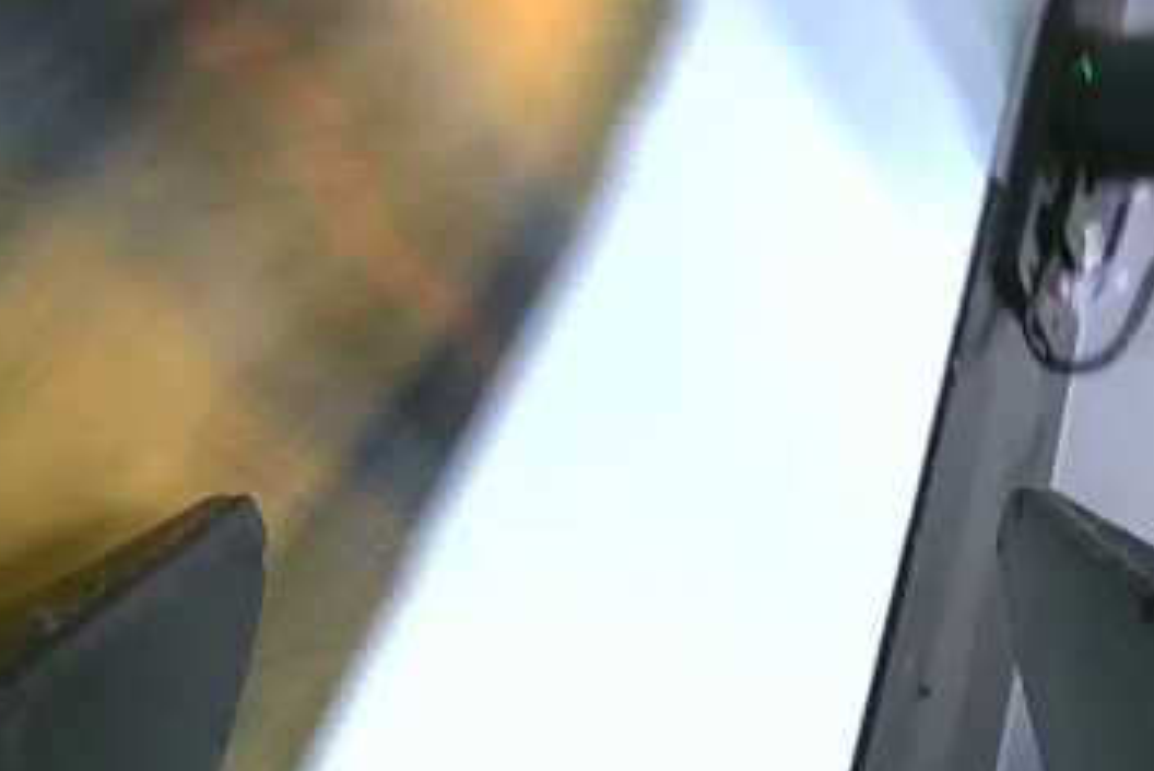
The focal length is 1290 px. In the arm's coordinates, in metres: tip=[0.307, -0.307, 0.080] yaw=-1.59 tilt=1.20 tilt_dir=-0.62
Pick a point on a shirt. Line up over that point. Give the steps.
Shirt: at (77, 70)
Spot straight below the gripper: (334, 479)
Gap right in the image ≈ -0.042 m
Gap up in the image ≈ 0.049 m
Image right, in the arm's axes = (cos(yaw), sin(yaw)) = (cos(-1.59), sin(-1.59)) = (-0.019, -1.000)
Image up, in the arm's axes = (-sin(yaw), cos(yaw)) = (1.000, -0.019)
Move = gap right × image right + gap up × image up = -0.042 × (-0.019, -1.000) + 0.049 × (1.000, -0.019) = (0.050, 0.041) m
Target = tip + move = (0.307, -0.307) + (0.050, 0.041) = (0.357, -0.266) m
Length of the move = √(0.050² + 0.041²) = 0.065 m
Lined up before moving (within 0.02 m)? 0.065 ≥ 0.02, so no
